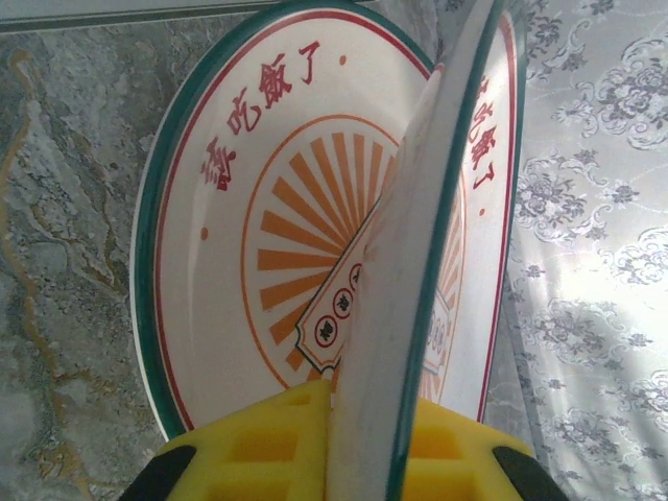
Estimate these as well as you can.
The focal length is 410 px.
the point at (66, 255) depth estimate (centimeters) ... 10.3
the point at (221, 105) vs the point at (371, 52) closest ... point at (221, 105)
the point at (264, 313) range from camera (centimeters) ... 13.9
depth to the point at (291, 242) (centimeters) ... 14.8
the point at (625, 422) depth (centimeters) ... 34.1
spatial distance the point at (264, 313) to the point at (371, 52) (centimeters) ... 12.0
the point at (242, 185) range from camera (centimeters) ... 13.3
